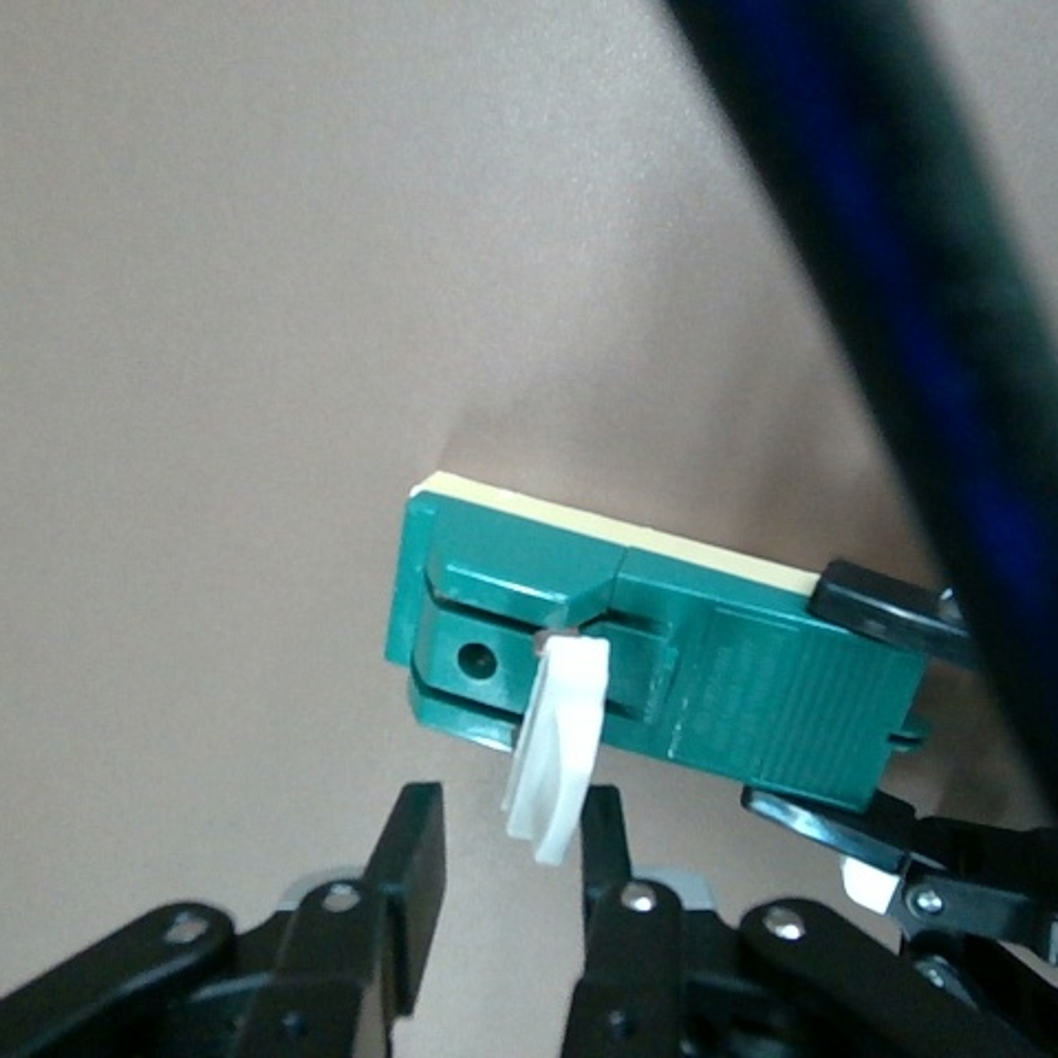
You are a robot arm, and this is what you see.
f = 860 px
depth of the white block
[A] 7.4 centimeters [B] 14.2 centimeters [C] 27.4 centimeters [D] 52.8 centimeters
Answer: [B]
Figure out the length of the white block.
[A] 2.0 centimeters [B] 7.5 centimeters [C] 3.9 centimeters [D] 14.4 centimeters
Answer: [C]
